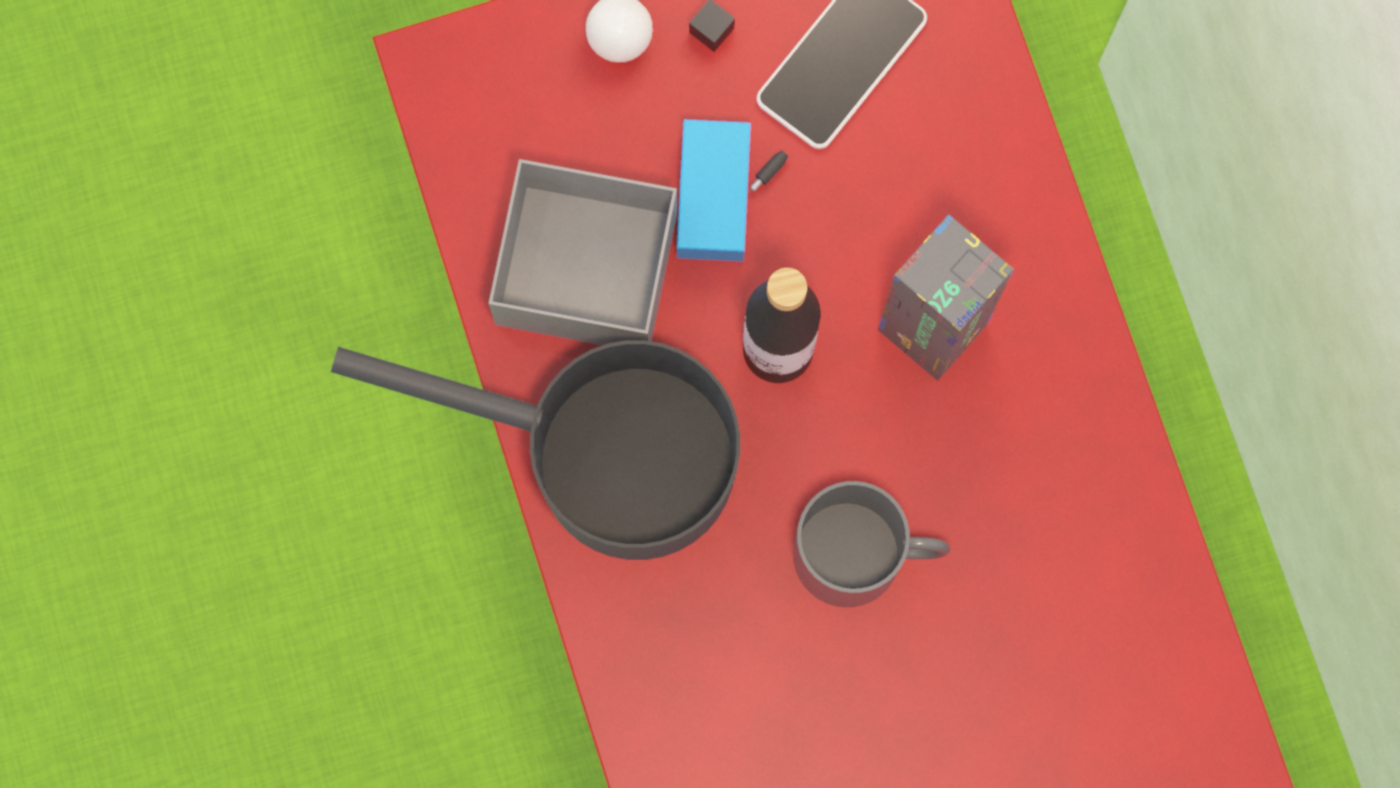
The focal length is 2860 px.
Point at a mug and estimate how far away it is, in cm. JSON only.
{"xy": [855, 544], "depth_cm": 238.1}
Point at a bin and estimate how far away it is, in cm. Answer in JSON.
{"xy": [583, 255], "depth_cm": 242.8}
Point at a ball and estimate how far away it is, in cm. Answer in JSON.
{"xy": [619, 29], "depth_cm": 241.1}
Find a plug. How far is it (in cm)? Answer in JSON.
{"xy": [770, 169], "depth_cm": 243.3}
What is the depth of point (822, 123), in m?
2.44
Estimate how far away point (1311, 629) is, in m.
3.23
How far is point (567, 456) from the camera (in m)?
2.39
